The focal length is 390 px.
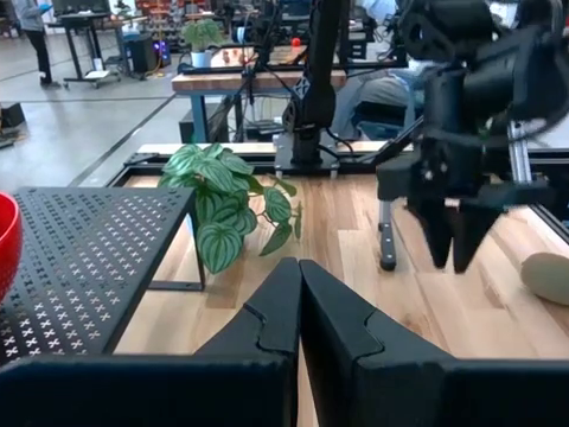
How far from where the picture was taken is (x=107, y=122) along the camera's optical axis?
432.5cm

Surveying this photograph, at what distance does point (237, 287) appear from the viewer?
0.487m

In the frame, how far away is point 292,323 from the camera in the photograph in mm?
70

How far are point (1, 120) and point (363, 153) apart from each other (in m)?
4.908

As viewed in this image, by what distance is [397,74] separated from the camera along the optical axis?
1995mm

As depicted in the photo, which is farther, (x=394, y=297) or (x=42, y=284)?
(x=394, y=297)

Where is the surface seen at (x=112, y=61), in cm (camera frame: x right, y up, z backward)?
(-273.4, 241.1, -592.9)

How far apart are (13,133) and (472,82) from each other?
5.055 metres

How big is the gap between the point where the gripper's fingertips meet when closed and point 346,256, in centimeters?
44.0

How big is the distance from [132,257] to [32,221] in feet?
0.477

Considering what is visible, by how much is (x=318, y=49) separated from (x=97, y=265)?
0.492 metres

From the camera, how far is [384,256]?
52.0cm

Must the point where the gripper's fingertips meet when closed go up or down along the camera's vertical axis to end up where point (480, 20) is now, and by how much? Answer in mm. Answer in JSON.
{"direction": "up", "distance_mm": 207}

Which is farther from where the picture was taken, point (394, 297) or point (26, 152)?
point (26, 152)

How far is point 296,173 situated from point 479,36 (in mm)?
428

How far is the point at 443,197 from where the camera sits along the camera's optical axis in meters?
0.389

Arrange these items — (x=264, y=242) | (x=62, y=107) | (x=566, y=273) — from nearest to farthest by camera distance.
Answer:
(x=566, y=273)
(x=264, y=242)
(x=62, y=107)

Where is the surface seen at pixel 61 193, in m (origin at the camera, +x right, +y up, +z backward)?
(-0.257, 0.022, -0.426)

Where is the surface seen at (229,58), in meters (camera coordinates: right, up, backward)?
(-0.305, 0.847, -2.094)

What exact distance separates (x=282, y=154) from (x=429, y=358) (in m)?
0.763

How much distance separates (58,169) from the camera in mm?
3209

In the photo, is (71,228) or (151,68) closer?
(71,228)

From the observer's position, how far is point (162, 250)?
1.094 ft

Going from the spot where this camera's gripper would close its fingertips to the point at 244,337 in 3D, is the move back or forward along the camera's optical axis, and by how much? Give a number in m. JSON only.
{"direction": "back", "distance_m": 0.046}

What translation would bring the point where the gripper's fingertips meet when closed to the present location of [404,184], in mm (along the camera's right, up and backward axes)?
(110, 48, -263)

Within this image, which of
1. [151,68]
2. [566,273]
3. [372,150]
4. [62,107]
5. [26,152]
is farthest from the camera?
[151,68]

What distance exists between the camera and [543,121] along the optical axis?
32.5 cm
